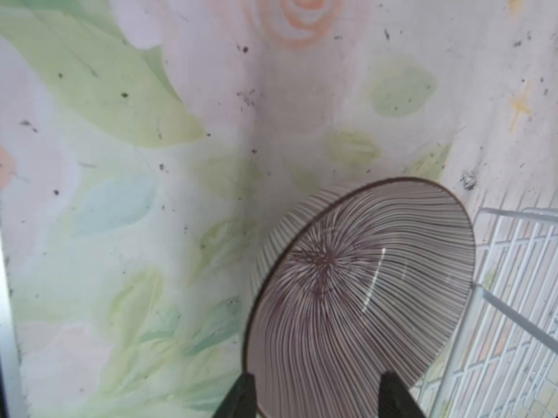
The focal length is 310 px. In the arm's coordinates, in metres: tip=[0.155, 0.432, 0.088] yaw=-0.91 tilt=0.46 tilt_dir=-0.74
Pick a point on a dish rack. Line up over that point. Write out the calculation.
Dish rack: pixel (554, 258)
Spot straight below the gripper: (248, 265)
Offset right in the picture: about 0.307 m
Offset up in the picture: about -0.074 m (measured parallel to the ground, though from here the point appears above the landing spot)
Picture right, in the arm's axes = (cos(yaw), sin(yaw)) = (cos(-0.91), sin(-0.91)) = (0.614, -0.790)
Picture up, in the arm's axes = (-sin(yaw), cos(yaw)) = (0.790, 0.614)
Move = offset right * picture right + offset up * picture up = 0.307 * (0.614, -0.790) + (-0.074) * (0.790, 0.614) = (0.130, -0.288) m
Target = tip + move = (0.155, 0.432) + (0.130, -0.288) = (0.285, 0.144) m
Distance to move = sqrt(0.130^2 + (-0.288)^2) = 0.316 m
Lined up already (within 0.02 m)? 0.316 >= 0.02, so no
